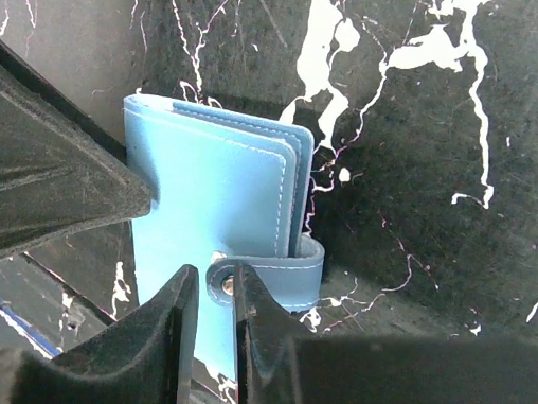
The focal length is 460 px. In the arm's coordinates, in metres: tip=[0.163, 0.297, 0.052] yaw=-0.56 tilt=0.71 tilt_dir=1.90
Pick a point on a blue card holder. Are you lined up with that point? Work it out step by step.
Blue card holder: at (218, 160)
Spot straight below the gripper: (245, 248)
Error right in the image ~ -0.010 m
Error up in the image ~ 0.031 m
Image right, in the arm's axes = (cos(yaw), sin(yaw)) = (cos(-0.56), sin(-0.56)) = (0.847, -0.531)
Image up, in the arm's axes = (-sin(yaw), cos(yaw)) = (0.531, 0.847)
Move = error right * image right + error up * image up = -0.010 * (0.847, -0.531) + 0.031 * (0.531, 0.847) = (0.008, 0.032) m
Goal = tip + move = (0.163, 0.297) + (0.008, 0.032) = (0.171, 0.329) m
Distance to move = sqrt(0.008**2 + 0.032**2) = 0.033 m
Lined up (within 0.02 m)? 0.033 >= 0.02, so no
